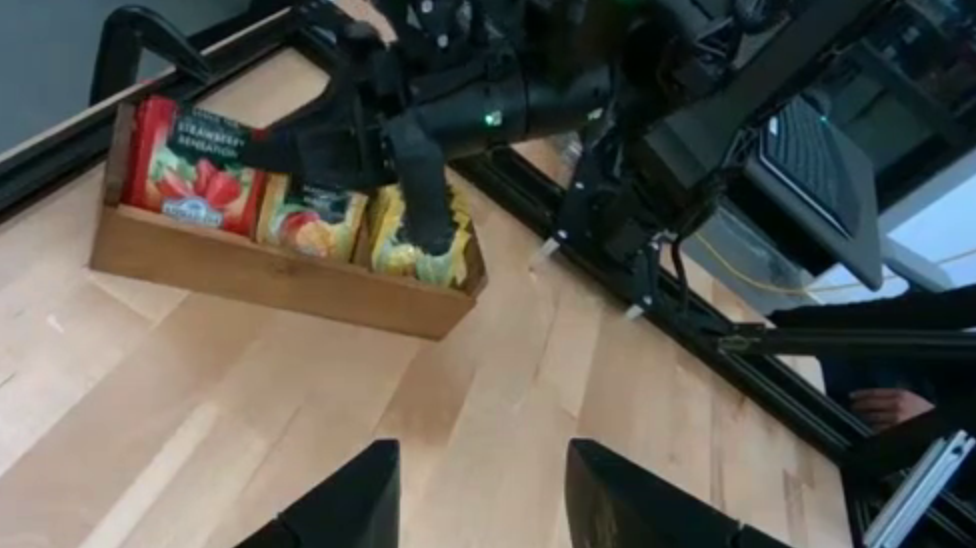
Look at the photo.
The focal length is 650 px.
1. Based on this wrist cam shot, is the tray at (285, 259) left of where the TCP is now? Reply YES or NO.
YES.
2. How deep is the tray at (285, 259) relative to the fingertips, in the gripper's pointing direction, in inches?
11.4 inches.
